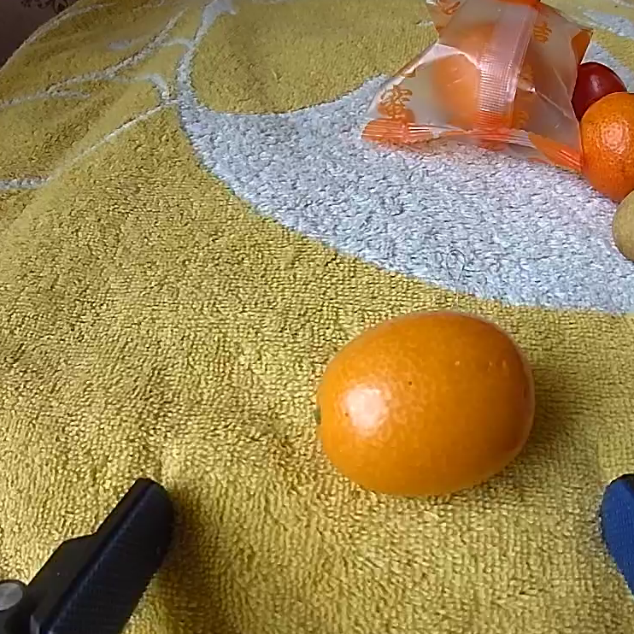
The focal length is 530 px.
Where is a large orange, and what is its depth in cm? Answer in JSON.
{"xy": [426, 403], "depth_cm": 9.3}
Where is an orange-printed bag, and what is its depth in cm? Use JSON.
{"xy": [498, 75], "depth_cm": 15.9}
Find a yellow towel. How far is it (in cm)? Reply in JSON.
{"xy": [123, 280], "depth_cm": 15.0}
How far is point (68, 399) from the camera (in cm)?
12.1
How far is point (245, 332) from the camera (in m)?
0.137
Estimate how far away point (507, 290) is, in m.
0.147
